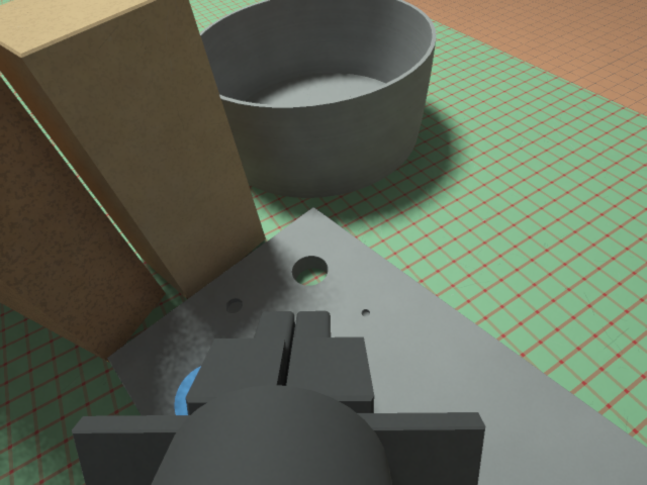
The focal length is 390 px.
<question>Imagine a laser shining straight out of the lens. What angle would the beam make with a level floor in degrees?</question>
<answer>roughly 51 degrees</answer>
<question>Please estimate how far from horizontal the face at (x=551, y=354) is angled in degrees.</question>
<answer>roughly 0 degrees</answer>
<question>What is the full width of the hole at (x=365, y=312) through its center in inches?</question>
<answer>roughly 0.2 in</answer>
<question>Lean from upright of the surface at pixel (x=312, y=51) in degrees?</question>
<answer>roughly 5 degrees</answer>
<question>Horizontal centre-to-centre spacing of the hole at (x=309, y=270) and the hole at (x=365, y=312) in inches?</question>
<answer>roughly 1.7 in</answer>
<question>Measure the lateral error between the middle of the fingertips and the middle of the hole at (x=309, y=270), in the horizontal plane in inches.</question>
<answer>roughly 2.4 in</answer>
